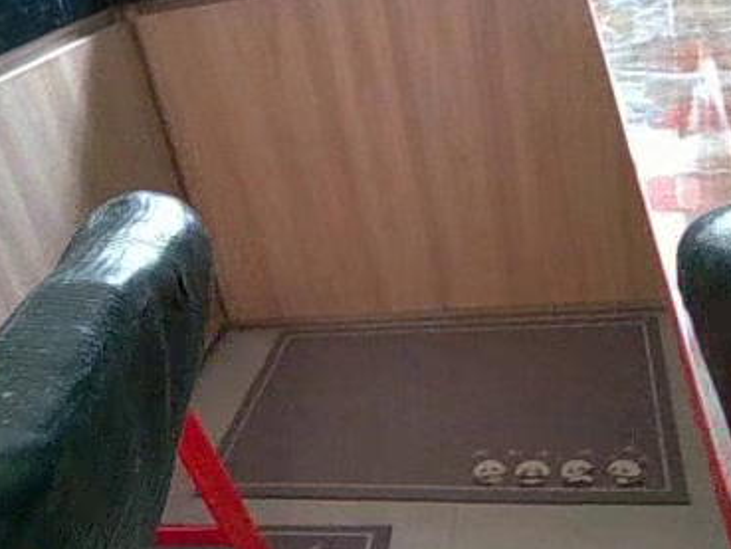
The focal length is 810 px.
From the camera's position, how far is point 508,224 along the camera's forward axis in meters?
1.273

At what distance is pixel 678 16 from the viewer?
57.2 centimetres

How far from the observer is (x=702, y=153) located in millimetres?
357

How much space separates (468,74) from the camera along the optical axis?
3.807ft

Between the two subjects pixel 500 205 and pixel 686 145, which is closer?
pixel 686 145

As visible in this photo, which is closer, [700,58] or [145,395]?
[145,395]

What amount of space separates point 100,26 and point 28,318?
1213 millimetres

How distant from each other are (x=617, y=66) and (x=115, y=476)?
0.471 meters

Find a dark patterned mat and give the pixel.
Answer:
(452, 405)

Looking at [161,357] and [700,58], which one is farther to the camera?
[700,58]

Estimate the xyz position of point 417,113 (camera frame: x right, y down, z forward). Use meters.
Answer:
(0.079, -0.244, 1.210)

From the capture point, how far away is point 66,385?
0.066 metres

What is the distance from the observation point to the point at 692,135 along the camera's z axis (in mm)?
374

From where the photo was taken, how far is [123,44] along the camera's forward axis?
4.068ft

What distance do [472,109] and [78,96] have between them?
0.567 m

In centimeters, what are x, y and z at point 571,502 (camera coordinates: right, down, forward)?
(27.2, 29.8, 108.2)

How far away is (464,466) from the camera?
117.2 cm

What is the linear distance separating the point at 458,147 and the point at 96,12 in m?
0.566
